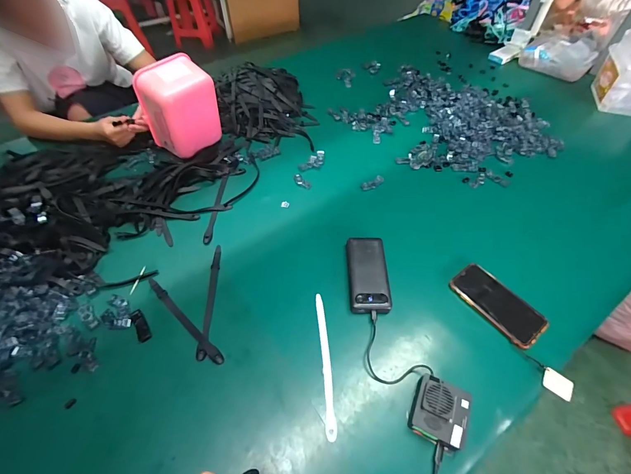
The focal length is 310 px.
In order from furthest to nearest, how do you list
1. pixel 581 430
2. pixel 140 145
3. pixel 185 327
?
pixel 581 430 → pixel 140 145 → pixel 185 327

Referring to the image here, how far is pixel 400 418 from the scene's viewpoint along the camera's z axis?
1.536 feet

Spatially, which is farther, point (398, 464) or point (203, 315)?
point (203, 315)

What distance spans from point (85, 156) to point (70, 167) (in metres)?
0.069

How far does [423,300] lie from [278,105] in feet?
2.161

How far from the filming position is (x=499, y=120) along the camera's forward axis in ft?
2.963

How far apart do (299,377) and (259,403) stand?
0.229 ft

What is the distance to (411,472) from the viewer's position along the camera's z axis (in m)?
0.431

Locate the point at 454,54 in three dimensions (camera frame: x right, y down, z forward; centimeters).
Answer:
(53.6, -70.6, 121.2)

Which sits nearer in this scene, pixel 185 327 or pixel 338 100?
pixel 185 327

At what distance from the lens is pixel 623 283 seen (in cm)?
57.7

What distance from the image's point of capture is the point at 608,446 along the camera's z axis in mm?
1065

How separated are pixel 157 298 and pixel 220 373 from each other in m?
0.192

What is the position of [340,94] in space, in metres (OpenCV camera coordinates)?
(0.082, -0.461, 1.015)

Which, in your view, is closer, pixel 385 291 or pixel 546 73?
pixel 385 291

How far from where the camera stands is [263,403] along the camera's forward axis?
47.8 cm

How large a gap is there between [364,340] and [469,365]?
17.4 cm

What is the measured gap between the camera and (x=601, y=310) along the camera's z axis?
0.555 m

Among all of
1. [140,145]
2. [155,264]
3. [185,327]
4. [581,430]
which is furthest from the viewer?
[581,430]

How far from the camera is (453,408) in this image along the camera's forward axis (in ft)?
1.460

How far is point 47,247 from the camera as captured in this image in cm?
63.1

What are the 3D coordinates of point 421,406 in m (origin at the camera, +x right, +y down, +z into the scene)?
(0.151, 0.240, 0.444)

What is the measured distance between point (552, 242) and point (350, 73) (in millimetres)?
829
